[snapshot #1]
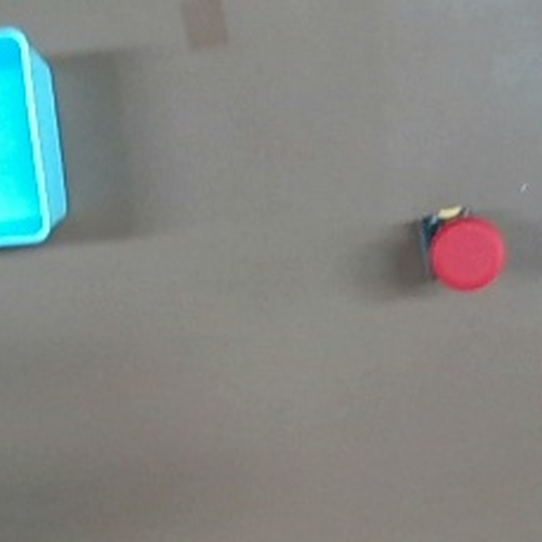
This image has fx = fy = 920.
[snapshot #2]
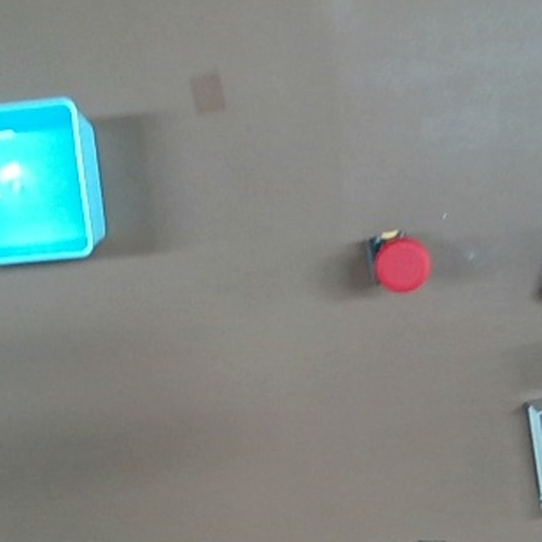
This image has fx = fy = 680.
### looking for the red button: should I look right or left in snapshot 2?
right

